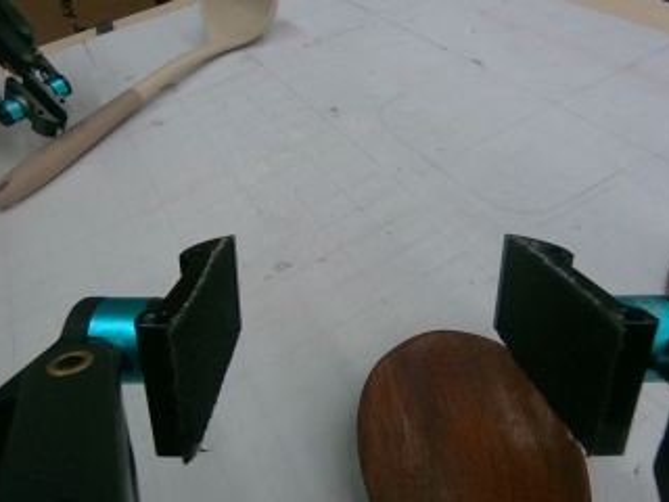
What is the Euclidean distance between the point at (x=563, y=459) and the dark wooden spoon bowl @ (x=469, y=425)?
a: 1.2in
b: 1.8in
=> a
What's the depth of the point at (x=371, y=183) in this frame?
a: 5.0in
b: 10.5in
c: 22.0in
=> b
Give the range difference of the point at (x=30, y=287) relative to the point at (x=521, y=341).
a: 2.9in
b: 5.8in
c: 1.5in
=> b
